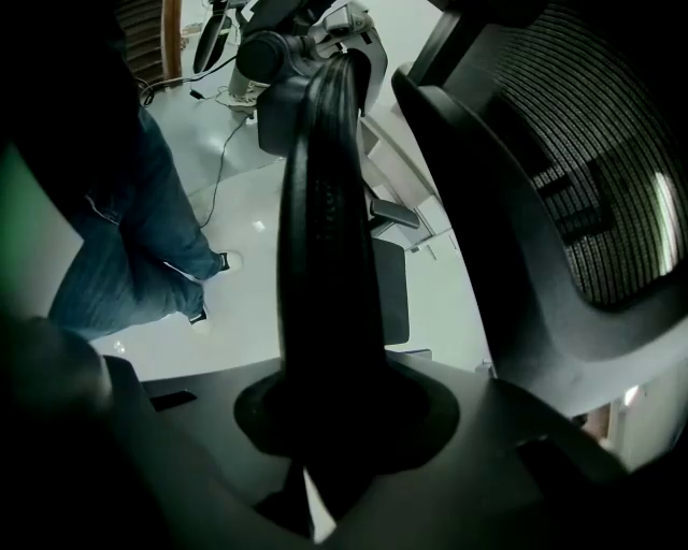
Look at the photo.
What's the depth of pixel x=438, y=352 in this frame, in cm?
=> 138.9 centimetres
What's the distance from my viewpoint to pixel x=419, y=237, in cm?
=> 102.6 centimetres
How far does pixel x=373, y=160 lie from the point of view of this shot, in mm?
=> 1154 millimetres
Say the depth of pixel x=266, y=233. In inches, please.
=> 39.7 inches
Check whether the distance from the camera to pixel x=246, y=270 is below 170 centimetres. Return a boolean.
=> true
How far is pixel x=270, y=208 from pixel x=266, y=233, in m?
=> 0.197 metres
